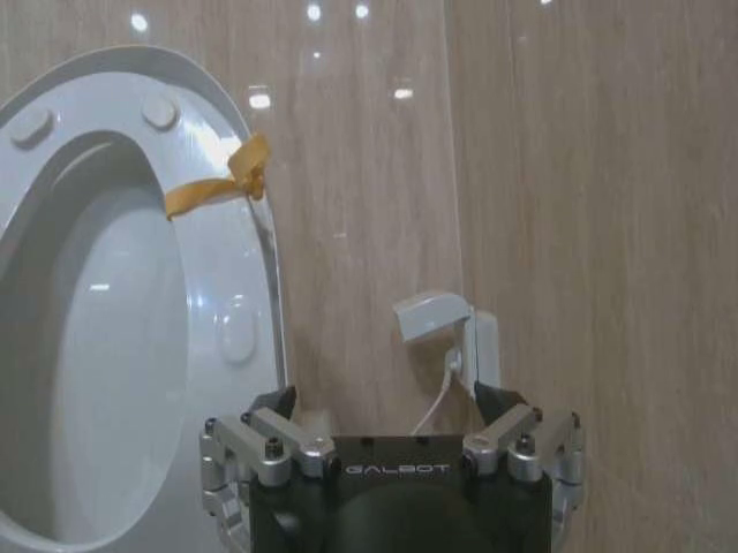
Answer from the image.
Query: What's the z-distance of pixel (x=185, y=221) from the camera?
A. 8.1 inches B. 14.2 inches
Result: B
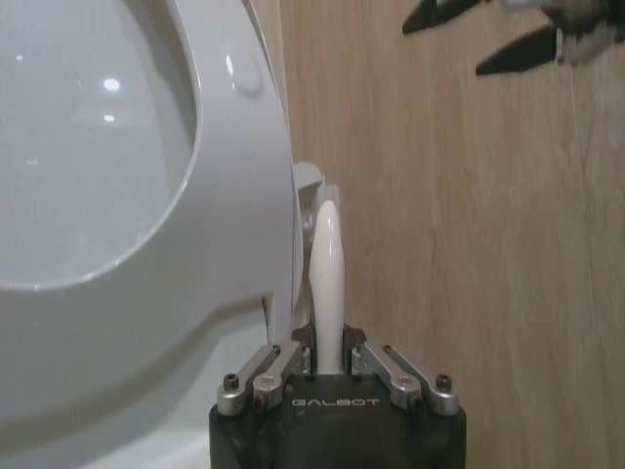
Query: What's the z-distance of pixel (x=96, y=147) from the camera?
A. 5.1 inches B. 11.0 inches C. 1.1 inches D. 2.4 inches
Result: B
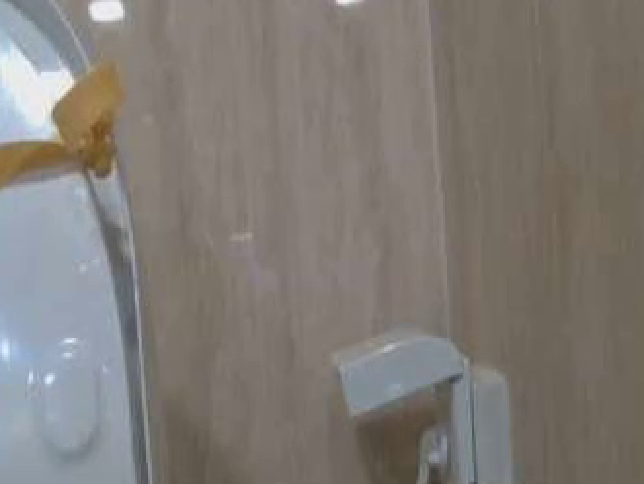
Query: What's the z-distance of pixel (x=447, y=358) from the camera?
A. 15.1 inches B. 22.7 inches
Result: B
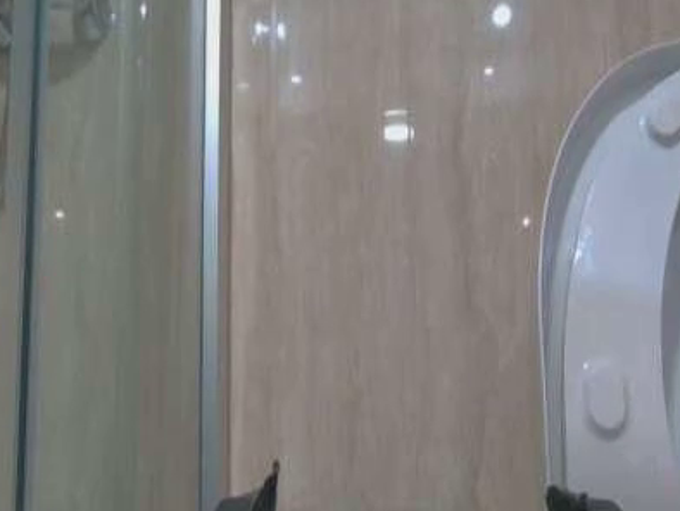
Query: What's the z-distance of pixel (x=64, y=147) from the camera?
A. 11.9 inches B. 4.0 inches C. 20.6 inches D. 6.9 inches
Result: C
